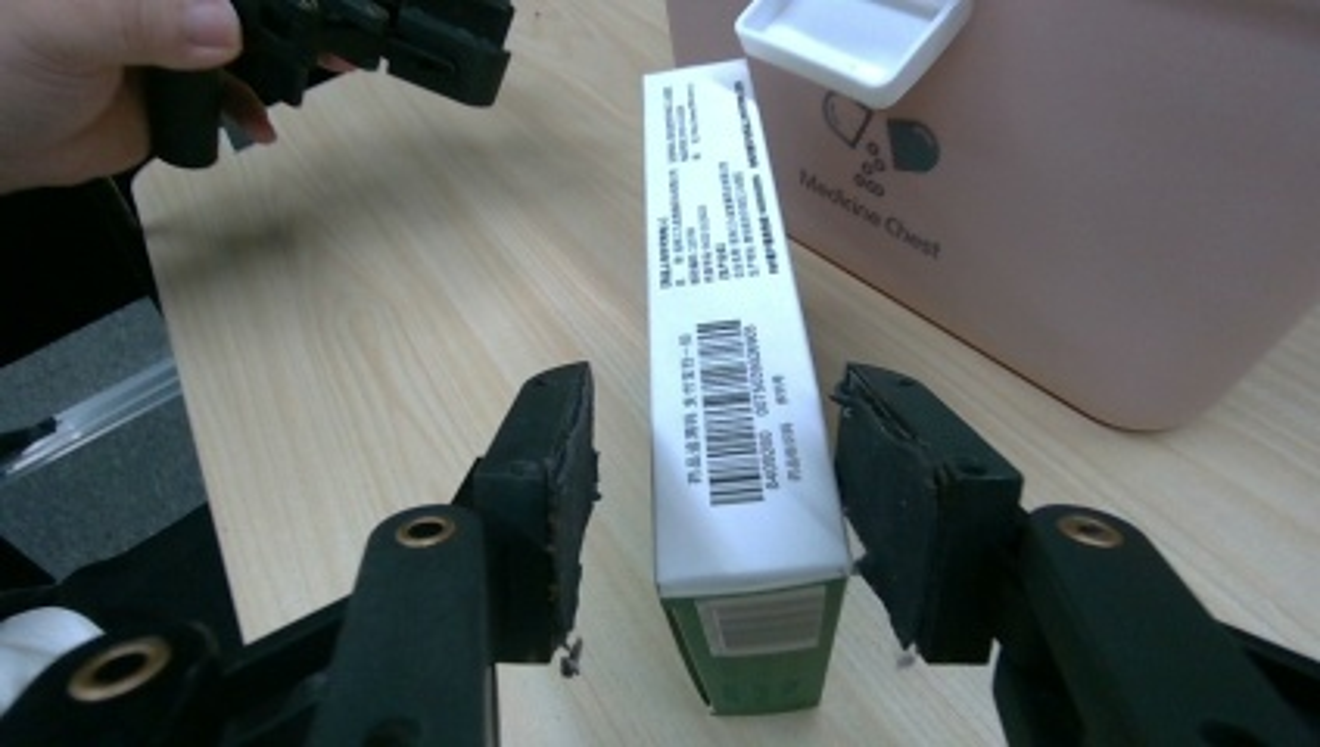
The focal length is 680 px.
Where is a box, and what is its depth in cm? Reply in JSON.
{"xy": [726, 312], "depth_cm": 12.6}
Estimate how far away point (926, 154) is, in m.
0.183
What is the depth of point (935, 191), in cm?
18.9
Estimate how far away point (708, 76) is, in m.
0.175
